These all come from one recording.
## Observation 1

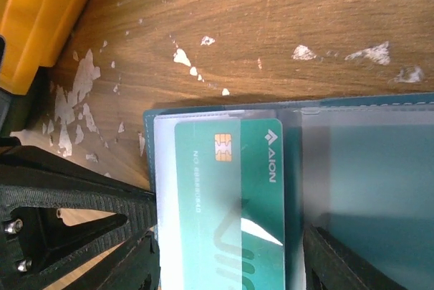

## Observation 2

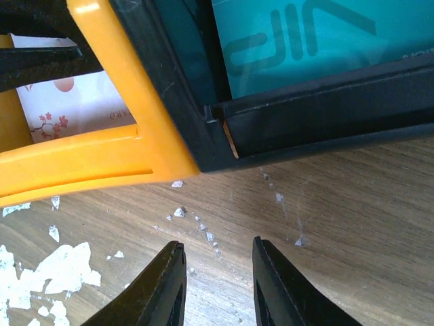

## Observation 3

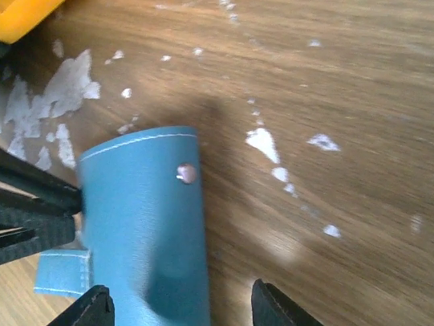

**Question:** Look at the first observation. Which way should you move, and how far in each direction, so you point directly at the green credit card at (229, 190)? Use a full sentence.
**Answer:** The sideways and vertical offset from the gripper's axis to the green credit card at (229, 190) is 1 mm to the left and 8 mm up.

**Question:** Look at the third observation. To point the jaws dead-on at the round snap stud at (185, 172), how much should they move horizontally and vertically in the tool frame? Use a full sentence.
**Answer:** The horizontal and vertical correction to target the round snap stud at (185, 172) is 1 mm to the right and 33 mm up.

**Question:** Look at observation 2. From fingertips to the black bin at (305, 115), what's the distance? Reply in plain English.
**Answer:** Distance from the fingertips to the black bin at (305, 115): 56 mm.

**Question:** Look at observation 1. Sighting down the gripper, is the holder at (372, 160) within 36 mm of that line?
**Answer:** no

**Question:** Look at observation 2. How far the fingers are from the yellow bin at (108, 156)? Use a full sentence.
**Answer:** The yellow bin at (108, 156) is located 55 mm from the end effector's fingertips.

